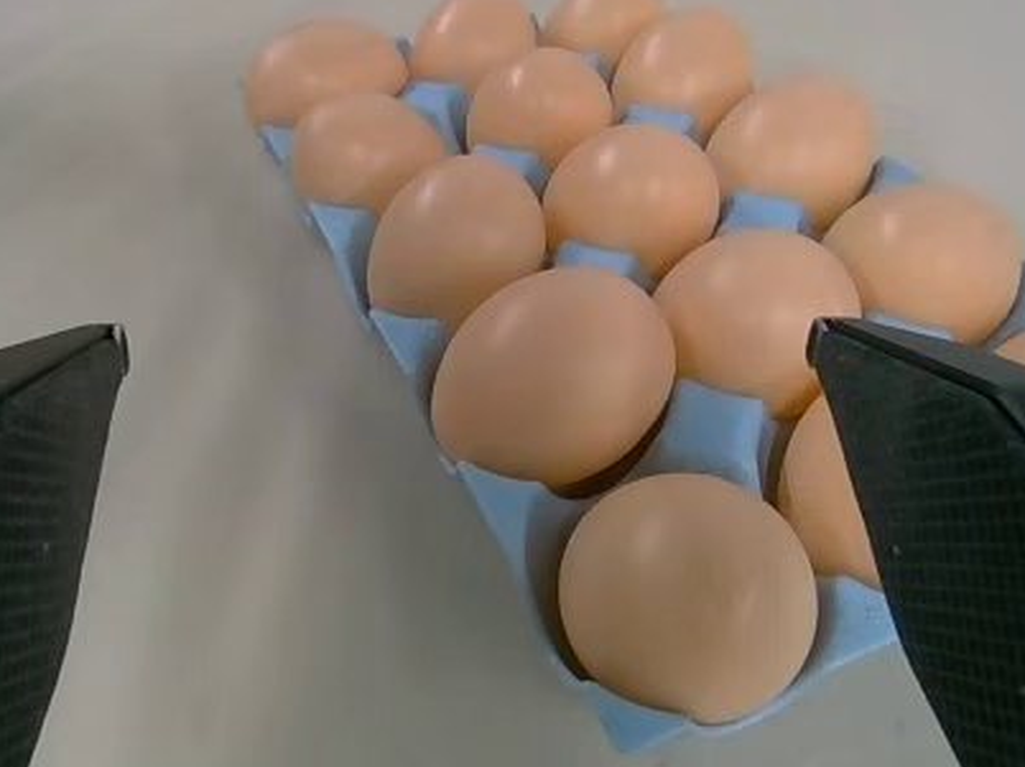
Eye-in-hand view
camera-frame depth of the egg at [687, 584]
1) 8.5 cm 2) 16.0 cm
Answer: 2) 16.0 cm
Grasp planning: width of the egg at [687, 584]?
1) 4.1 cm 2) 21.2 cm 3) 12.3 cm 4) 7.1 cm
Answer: 1) 4.1 cm
